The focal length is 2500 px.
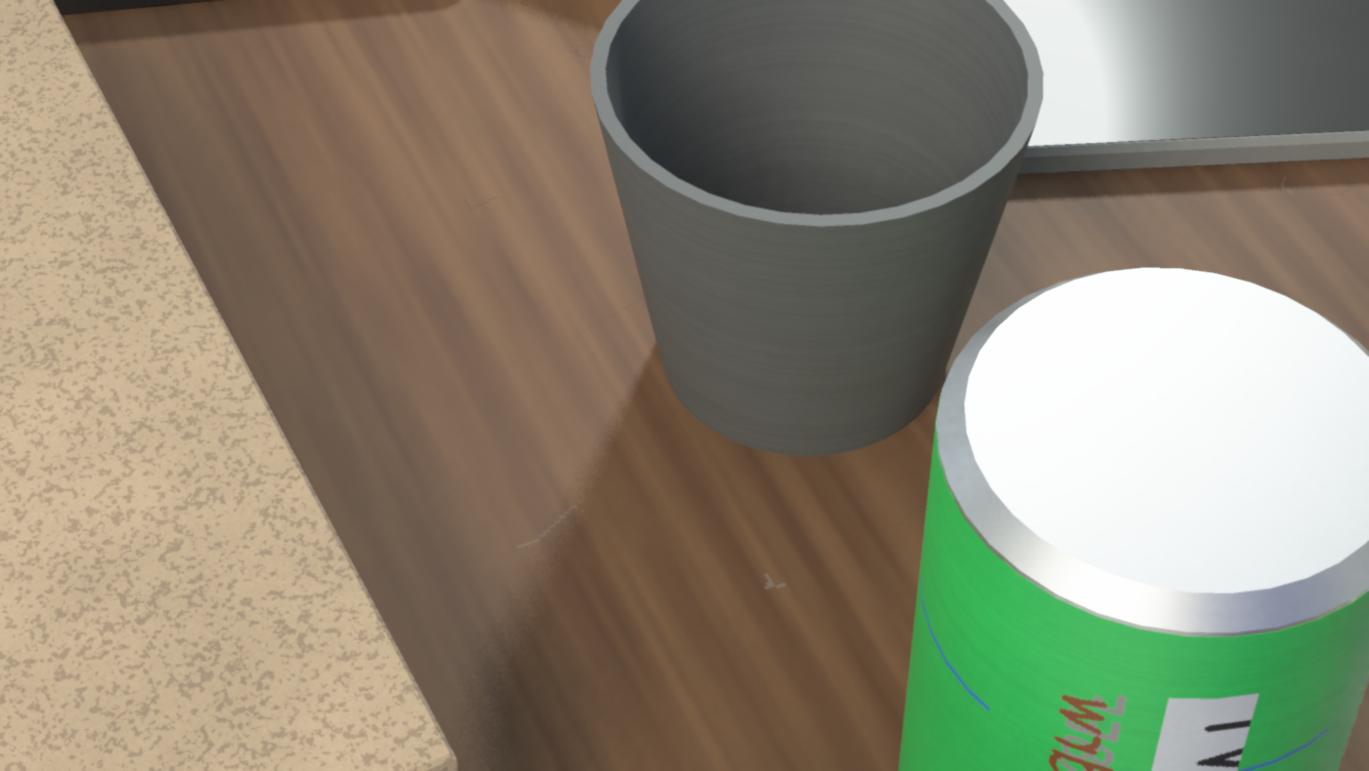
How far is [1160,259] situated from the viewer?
1.834 ft

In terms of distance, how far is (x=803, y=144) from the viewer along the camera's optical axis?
0.540 metres

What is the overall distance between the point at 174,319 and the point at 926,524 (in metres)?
0.158

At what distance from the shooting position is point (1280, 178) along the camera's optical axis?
1.894 ft

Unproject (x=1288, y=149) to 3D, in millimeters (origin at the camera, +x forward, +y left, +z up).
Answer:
(576, -139, 54)

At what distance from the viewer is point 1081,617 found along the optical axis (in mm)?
360

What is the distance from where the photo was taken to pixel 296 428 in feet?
1.721

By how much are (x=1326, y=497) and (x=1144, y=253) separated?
7.85 inches

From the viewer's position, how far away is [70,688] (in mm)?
413

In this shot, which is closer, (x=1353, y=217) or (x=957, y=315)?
(x=957, y=315)

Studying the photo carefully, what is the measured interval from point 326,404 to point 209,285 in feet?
0.152

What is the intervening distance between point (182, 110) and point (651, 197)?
17.1 cm

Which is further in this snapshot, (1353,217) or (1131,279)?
(1353,217)

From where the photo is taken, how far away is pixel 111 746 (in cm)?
40.6

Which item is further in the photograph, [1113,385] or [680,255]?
[680,255]

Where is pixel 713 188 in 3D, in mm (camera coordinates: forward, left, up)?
(539, -6, 42)

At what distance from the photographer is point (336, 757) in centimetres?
40.4
